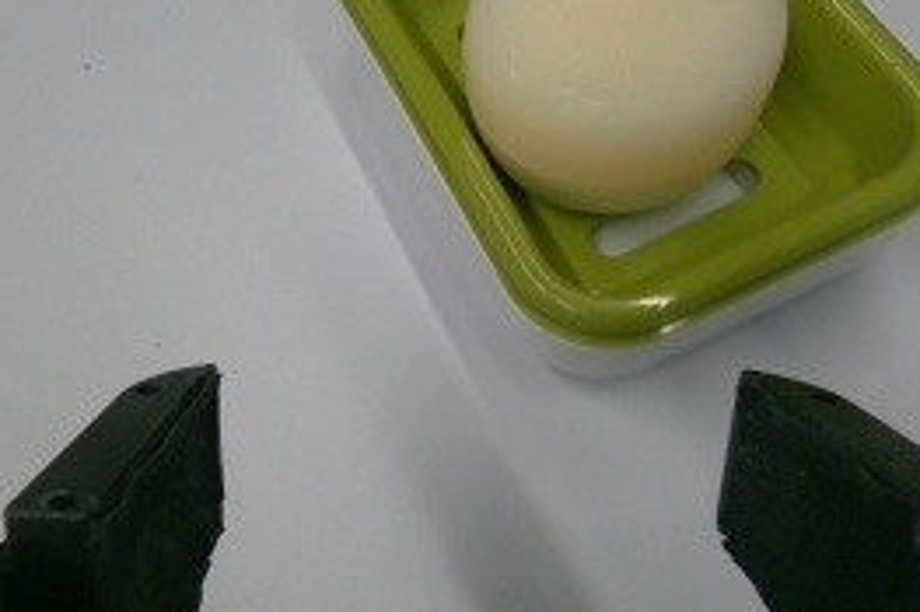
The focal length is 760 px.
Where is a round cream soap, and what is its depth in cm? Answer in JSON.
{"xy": [624, 61], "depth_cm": 14.5}
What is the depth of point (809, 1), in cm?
16.4
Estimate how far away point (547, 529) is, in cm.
16.3
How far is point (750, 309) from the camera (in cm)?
15.2
